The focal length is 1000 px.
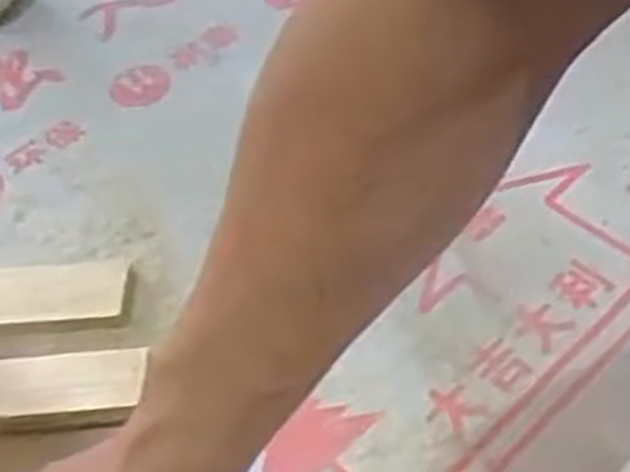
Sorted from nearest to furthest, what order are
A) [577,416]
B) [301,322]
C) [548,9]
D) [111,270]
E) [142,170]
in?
1. [548,9]
2. [301,322]
3. [577,416]
4. [111,270]
5. [142,170]

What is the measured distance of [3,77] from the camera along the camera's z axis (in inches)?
34.55

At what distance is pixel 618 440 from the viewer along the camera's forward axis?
0.60 metres

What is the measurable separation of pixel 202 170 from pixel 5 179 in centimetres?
15.5

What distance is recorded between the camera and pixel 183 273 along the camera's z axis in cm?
72.8

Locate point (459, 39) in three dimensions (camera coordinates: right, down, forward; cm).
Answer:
(4.6, -6.2, 31.3)

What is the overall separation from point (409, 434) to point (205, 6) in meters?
0.48

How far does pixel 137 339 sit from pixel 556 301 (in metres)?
0.28

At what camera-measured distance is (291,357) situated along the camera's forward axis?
391mm

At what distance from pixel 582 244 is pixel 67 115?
0.43 m

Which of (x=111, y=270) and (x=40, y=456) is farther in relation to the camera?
(x=111, y=270)

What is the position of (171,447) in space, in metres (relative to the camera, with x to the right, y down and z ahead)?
(-0.057, 0.085, 0.405)

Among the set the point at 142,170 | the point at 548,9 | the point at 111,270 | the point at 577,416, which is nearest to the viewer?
the point at 548,9

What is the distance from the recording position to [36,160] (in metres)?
0.81

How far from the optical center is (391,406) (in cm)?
64.0

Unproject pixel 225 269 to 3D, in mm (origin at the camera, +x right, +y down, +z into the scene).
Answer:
(-32, 12, 361)

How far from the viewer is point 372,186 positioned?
337 millimetres

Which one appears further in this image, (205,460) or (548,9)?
(205,460)

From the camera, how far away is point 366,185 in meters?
0.34

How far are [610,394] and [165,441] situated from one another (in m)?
0.33

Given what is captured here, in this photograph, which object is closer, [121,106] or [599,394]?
[599,394]

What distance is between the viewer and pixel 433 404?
63.8 cm
